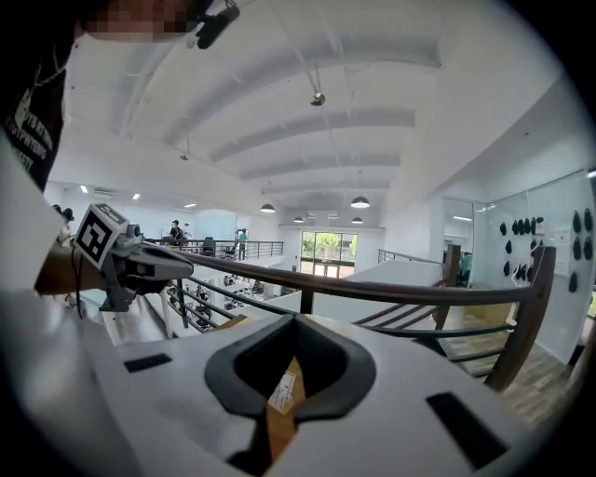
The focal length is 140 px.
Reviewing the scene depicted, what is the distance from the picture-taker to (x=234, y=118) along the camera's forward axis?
233.0 centimetres

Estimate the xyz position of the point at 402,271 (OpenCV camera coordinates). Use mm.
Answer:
(1492, 415, 1717)

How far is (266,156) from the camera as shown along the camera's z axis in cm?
385.2

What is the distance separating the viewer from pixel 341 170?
4.17 meters

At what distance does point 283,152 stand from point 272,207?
5.844 feet

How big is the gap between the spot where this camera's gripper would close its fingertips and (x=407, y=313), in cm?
235.6

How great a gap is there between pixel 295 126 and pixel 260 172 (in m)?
2.38

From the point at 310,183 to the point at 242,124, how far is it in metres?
3.22

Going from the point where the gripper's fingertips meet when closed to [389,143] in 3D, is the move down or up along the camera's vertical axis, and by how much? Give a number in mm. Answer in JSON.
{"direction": "up", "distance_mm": 2528}

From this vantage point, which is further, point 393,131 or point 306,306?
point 393,131

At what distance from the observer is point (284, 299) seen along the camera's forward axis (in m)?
2.44

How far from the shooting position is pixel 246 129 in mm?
2755

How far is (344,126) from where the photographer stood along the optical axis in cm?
239.3

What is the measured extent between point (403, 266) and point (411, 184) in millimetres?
2395

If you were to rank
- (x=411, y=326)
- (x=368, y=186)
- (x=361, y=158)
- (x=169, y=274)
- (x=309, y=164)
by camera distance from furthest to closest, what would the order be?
(x=368, y=186) → (x=309, y=164) → (x=361, y=158) → (x=411, y=326) → (x=169, y=274)

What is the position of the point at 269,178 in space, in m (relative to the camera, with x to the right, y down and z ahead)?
(-1.040, -2.367, 4.902)

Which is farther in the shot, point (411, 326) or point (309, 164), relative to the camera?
point (309, 164)

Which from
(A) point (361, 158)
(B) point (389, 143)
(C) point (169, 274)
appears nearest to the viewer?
(C) point (169, 274)

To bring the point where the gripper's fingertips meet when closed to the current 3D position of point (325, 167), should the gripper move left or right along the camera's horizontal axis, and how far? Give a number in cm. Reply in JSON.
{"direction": "right", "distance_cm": 85.9}

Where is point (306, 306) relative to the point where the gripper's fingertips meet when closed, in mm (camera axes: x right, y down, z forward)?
(53, 272, 567)

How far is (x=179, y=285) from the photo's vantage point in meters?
1.20

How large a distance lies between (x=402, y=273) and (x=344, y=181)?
414.7 cm

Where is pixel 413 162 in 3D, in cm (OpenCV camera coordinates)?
(258.7, -178.0, 236.7)

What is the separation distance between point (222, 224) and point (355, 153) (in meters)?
5.35

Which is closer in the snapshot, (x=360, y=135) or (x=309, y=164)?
(x=360, y=135)

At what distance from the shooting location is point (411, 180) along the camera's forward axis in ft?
8.90

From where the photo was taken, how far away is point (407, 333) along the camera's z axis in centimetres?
48.9
